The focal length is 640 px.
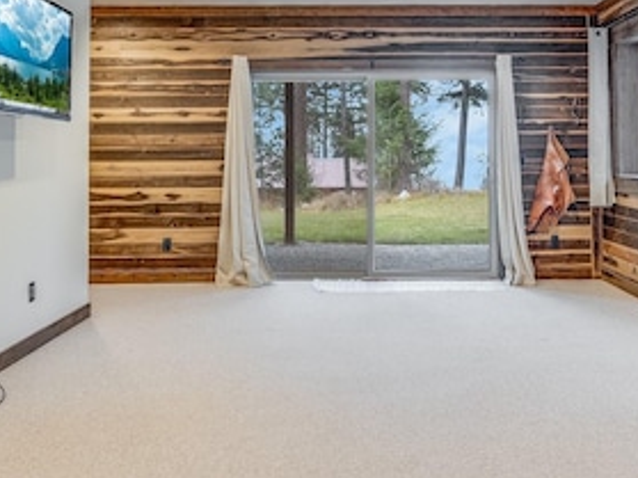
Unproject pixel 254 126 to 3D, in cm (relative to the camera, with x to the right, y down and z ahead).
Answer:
(-57, -104, 600)

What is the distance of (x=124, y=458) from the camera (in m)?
2.53

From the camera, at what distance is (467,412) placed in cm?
284

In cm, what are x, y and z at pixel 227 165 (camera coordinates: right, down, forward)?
(-79, -66, 584)

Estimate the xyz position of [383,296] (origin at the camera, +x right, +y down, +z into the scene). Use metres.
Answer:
(0.55, 0.47, 5.32)

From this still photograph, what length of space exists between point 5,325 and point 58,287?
66 centimetres

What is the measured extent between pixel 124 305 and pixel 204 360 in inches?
67.2

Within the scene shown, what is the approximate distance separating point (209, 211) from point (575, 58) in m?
3.62

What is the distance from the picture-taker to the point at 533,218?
5.67m

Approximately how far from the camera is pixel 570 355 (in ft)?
11.8

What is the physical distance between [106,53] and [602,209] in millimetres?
4700

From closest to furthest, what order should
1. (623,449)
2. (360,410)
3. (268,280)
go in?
1. (623,449)
2. (360,410)
3. (268,280)

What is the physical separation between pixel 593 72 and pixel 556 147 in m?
0.72

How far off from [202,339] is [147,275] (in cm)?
210

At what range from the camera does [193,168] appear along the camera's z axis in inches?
236

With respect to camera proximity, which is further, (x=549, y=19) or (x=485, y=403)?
(x=549, y=19)

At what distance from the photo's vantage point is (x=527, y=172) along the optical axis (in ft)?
18.8

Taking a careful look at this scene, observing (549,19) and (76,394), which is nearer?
(76,394)

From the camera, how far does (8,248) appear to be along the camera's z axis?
146 inches

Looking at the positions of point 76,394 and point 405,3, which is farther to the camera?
point 405,3

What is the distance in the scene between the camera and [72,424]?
2.89m

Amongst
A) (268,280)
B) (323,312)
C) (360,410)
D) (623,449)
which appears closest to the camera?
(623,449)

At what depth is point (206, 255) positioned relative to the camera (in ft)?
19.8
